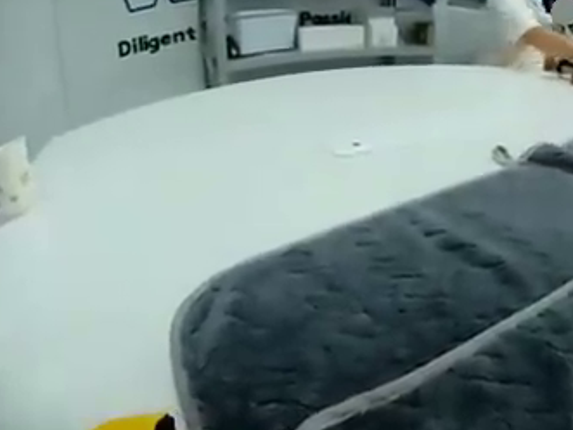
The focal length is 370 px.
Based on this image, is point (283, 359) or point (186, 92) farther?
point (186, 92)

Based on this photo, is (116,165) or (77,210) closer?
(77,210)

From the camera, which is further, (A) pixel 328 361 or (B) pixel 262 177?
(B) pixel 262 177

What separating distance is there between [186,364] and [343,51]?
2.318 meters

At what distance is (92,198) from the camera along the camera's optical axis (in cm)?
37.0

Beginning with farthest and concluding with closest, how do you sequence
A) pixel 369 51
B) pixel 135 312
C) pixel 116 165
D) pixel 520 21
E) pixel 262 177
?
1. pixel 369 51
2. pixel 520 21
3. pixel 116 165
4. pixel 262 177
5. pixel 135 312

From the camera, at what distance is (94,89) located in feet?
6.730

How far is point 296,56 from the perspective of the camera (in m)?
2.059

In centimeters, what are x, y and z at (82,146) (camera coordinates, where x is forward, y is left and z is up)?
(58.9, 37.8, 13.0)

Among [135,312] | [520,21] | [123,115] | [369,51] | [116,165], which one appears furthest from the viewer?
[369,51]

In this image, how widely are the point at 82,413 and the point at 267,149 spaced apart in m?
0.324

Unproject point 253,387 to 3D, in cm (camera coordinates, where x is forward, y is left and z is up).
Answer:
(14.3, 1.7, -7.1)

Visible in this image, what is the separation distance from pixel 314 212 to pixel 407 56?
282.7 centimetres

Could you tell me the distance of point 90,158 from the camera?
0.505m

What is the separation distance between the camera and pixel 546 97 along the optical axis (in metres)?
0.678

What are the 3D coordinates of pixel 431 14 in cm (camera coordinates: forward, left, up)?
(261.1, -109.9, 173.6)

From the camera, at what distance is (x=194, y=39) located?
7.248ft

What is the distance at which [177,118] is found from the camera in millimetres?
618

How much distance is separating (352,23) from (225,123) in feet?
8.203

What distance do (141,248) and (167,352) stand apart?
0.363 ft

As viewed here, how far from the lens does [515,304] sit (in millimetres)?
161

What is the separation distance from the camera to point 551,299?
0.515 ft

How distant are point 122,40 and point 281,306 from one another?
2439 mm
